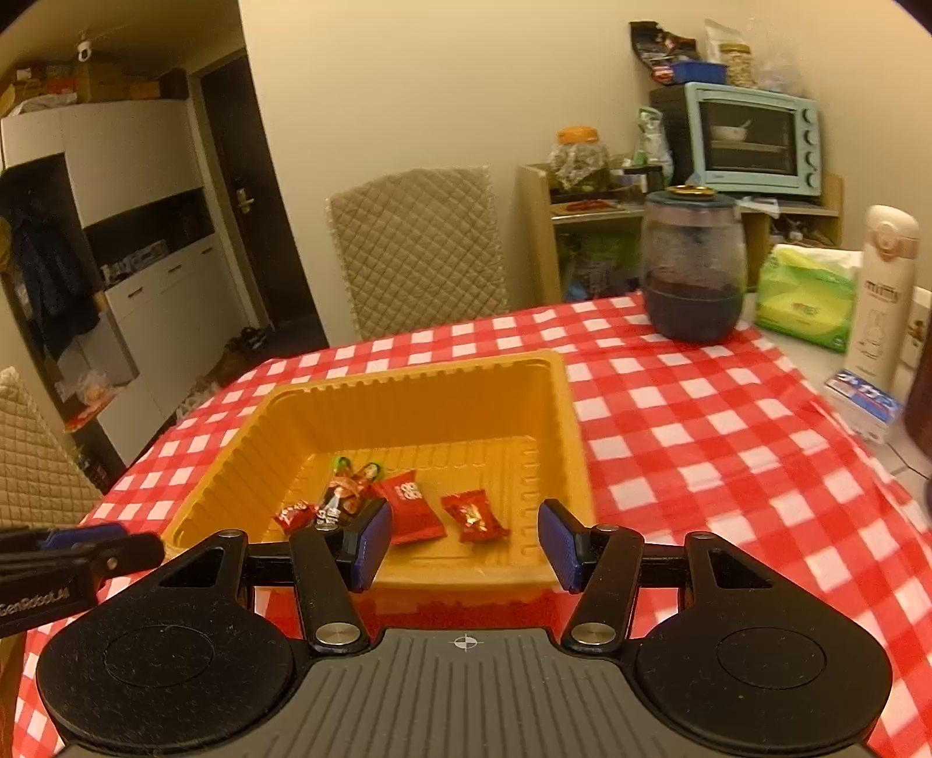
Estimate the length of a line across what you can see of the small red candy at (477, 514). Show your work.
True span ≈ 2.5 cm
Endpoints: (458, 525), (490, 508)
Apparent span = sqrt((490 - 458)^2 + (525 - 508)^2) = 36 px
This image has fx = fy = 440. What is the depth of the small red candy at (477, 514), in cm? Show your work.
Distance = focal length * true span / apparent span = 440 * 2.5 / 36 = 30.6 cm
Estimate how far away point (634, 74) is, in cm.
97.0
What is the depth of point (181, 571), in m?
0.07
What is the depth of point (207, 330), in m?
2.46
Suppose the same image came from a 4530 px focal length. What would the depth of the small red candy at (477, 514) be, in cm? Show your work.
Distance = focal length * true span / apparent span = 4530 * 2.5 / 36 = 314.6 cm
